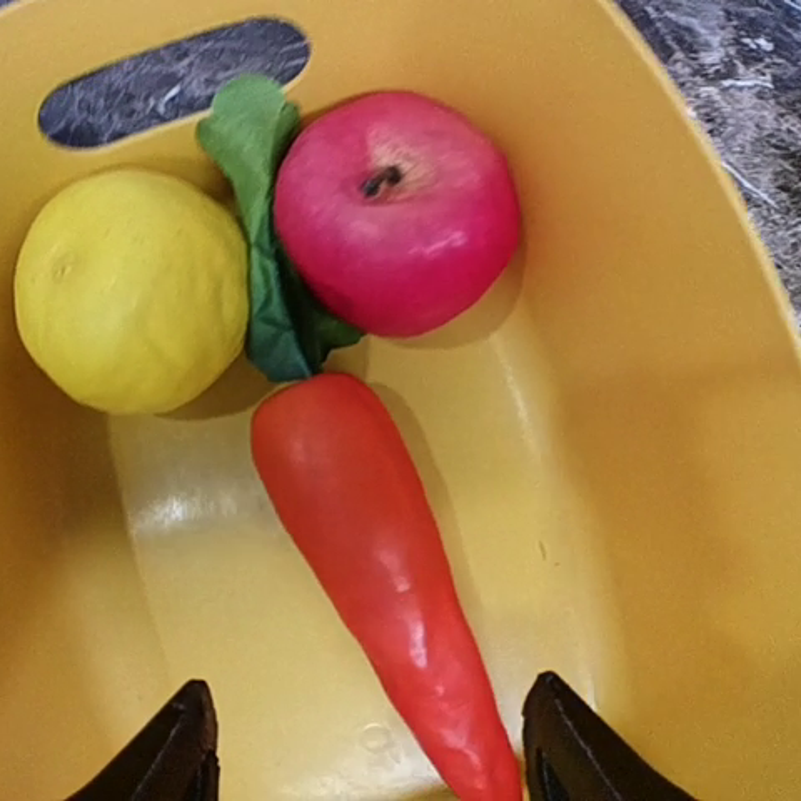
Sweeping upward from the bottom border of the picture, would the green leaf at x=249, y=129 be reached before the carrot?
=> no
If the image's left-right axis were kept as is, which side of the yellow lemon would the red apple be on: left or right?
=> right
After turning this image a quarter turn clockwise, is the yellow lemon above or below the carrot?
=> above
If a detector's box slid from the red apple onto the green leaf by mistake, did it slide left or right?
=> left
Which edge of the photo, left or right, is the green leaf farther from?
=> right
